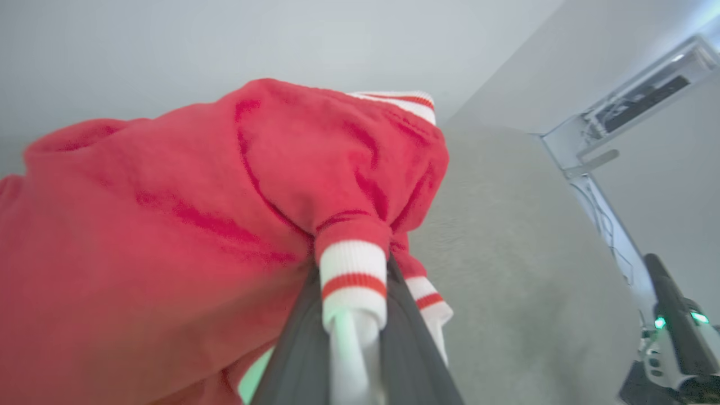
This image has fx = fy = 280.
* **the surface at (425, 87) distance to camera:** 23.0 inches
* **depth of the surface at (457, 89):** 25.1 inches
* **sensor-to-surface at (64, 17) distance:** 9.5 inches
* **the surface at (462, 197) z-depth:** 16.4 inches
* **the surface at (508, 43) rearward offset from the surface at (469, 195):** 5.5 inches
* **est. distance the surface at (64, 17) to the surface at (508, 43):** 27.6 inches
* **viewer distance to the surface at (466, 73):** 23.5 inches
